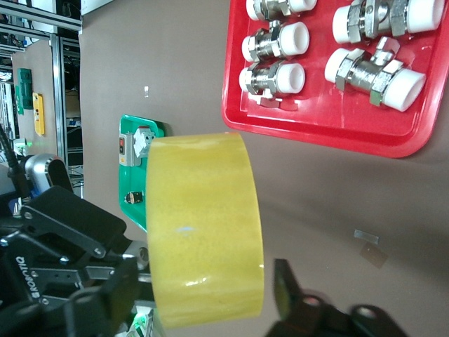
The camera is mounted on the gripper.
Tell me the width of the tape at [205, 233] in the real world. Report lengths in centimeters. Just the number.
5
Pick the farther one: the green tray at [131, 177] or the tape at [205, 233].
green tray
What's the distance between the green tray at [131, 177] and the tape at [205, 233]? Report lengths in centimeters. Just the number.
81
